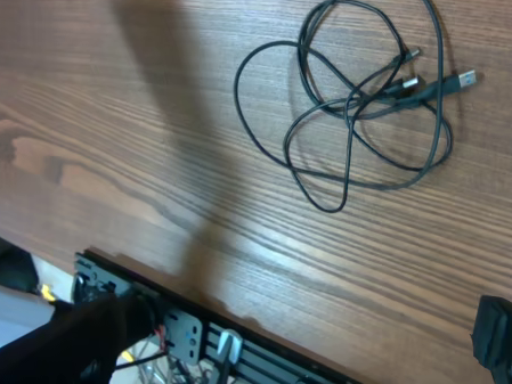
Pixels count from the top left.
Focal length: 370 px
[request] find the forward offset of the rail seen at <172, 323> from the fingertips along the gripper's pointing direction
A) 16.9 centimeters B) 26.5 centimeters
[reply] B) 26.5 centimeters
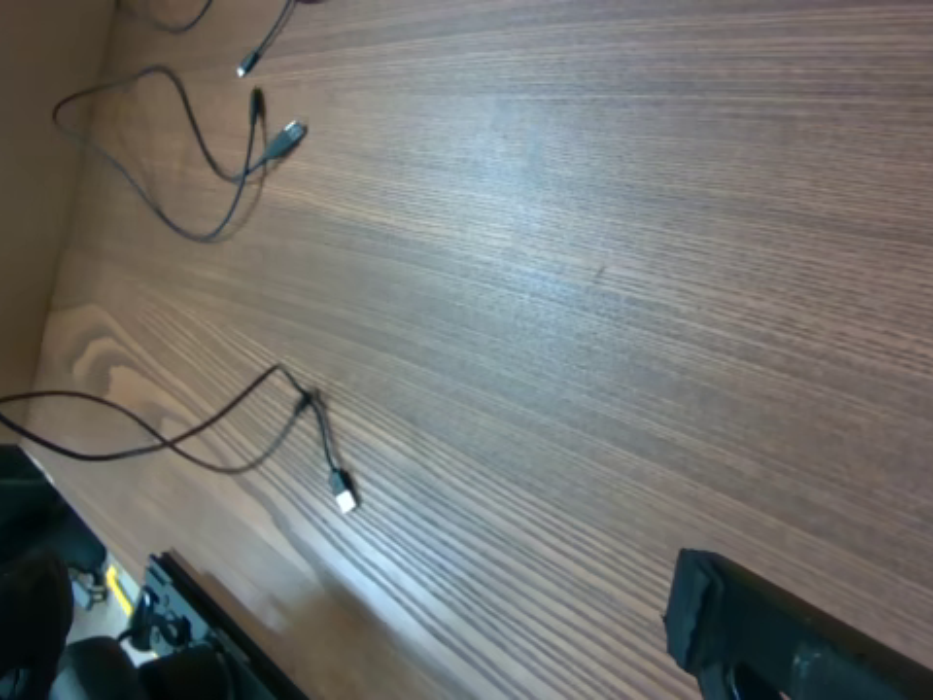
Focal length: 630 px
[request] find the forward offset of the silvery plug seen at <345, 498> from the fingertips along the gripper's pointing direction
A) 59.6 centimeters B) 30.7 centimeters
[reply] B) 30.7 centimeters
